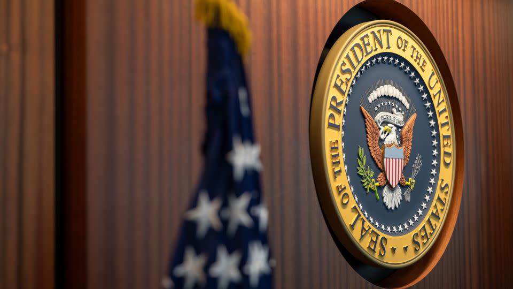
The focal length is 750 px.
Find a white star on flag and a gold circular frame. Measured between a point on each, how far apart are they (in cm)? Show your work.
White star on flag: pixel (205, 214), depth ≈ 123.1 cm
Gold circular frame: pixel (323, 154), depth ≈ 164.0 cm
Gap across the image ≈ 24.7 cm
Depth gap = 164.0 − 123.1 = 40.9 cm
Straight-line distance = √(gap across the image² + depth gap²) = √(24.7² + 40.9²) = 47.8 cm
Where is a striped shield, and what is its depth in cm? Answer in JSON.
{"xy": [394, 164], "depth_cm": 184.4}
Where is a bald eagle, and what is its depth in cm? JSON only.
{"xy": [380, 155], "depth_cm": 181.7}
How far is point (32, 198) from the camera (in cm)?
137.2
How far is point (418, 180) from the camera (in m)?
1.935
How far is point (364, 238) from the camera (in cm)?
174.3
